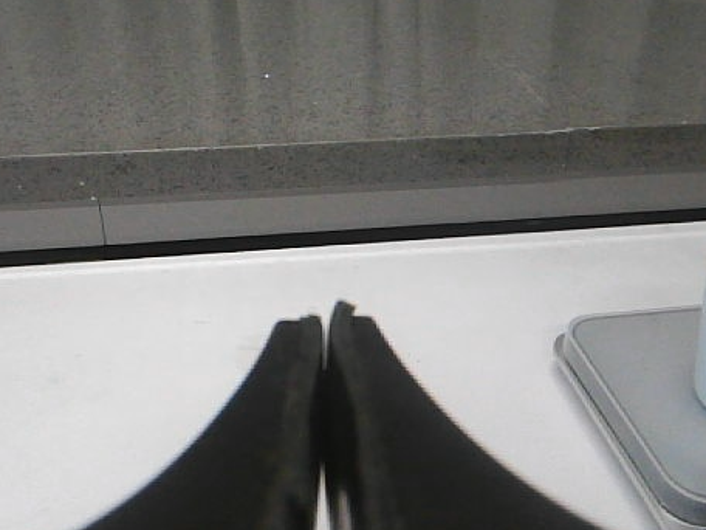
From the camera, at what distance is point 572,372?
1.586ft

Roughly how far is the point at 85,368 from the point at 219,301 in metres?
0.106

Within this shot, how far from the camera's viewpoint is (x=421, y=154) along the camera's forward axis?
0.591m

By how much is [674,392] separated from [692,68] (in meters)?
0.412

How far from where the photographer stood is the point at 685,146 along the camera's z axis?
62.6 centimetres

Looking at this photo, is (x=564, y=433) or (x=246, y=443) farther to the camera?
(x=564, y=433)

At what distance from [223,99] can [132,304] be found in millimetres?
199

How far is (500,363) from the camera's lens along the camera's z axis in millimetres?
515

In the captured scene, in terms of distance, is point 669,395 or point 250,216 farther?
point 250,216

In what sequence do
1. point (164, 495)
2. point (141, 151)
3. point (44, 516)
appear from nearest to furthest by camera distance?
point (164, 495) → point (44, 516) → point (141, 151)

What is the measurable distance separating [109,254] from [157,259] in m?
0.040

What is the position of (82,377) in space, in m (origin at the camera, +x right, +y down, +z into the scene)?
(-0.174, 0.072, 0.495)

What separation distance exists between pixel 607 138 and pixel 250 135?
0.285 meters

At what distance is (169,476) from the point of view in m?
0.075

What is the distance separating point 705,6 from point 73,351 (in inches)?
32.94

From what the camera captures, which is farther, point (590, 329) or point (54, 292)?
point (54, 292)

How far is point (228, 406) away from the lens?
0.092m

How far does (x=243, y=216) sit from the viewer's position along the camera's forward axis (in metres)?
0.607

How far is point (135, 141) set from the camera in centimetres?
56.9

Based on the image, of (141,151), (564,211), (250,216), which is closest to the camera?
(141,151)

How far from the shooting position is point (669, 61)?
29.42 inches

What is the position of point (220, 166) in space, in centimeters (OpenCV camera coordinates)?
(-10.1, -7.5, 57.2)

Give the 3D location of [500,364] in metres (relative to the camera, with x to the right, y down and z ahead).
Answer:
(0.097, 0.065, 0.514)
